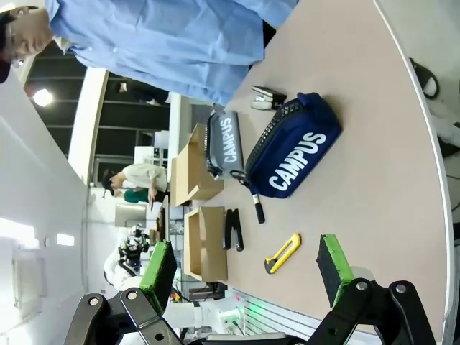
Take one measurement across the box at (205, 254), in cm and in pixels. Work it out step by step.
True span ≈ 23.7 cm
Opposite edges: (205, 207), (205, 281)
Apparent span = 281 − 207 = 74 px
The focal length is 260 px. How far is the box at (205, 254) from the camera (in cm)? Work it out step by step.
Depth = focal length × true span / apparent span = 260 × 23.7 / 74 = 83.3 cm
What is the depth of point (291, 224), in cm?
48.2
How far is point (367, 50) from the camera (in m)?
0.300
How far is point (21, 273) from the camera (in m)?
2.032
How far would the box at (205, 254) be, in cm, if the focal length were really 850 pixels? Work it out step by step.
Depth = focal length × true span / apparent span = 850 × 23.7 / 74 = 272.2 cm
